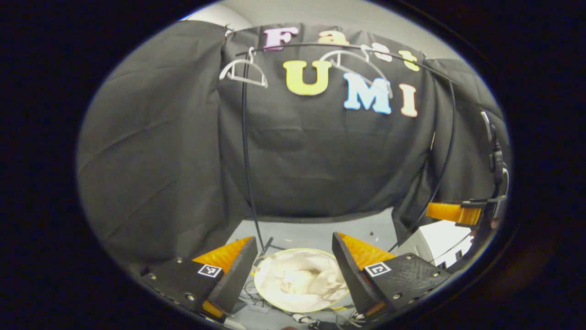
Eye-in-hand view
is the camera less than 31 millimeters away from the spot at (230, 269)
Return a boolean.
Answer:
false
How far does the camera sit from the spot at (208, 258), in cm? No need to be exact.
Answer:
8
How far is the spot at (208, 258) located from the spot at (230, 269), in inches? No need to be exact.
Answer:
1
